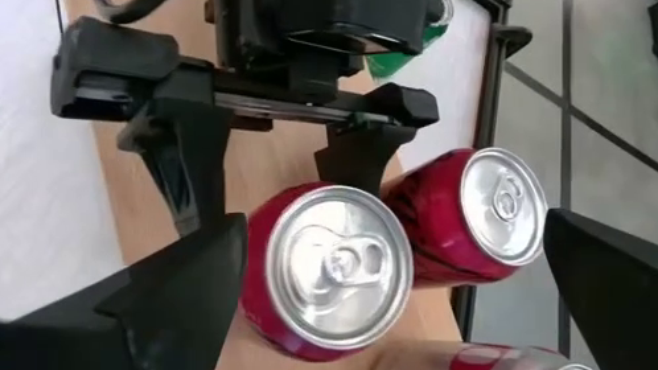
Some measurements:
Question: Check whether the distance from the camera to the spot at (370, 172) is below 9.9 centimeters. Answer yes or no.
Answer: no

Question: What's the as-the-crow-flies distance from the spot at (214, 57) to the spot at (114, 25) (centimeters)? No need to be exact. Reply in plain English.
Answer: Taking depth into account, the spot at (214, 57) and the spot at (114, 25) are 15 centimeters apart.

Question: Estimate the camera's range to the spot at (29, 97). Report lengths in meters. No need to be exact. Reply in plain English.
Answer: The distance from the camera to the spot at (29, 97) is 0.37 meters.

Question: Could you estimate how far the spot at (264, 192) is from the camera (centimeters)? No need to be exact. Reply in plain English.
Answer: The spot at (264, 192) is at a depth of 28 centimeters.

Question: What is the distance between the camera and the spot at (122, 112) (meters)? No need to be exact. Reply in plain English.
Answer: The distance from the camera to the spot at (122, 112) is 0.16 meters.

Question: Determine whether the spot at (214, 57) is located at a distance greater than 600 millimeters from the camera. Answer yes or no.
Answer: no

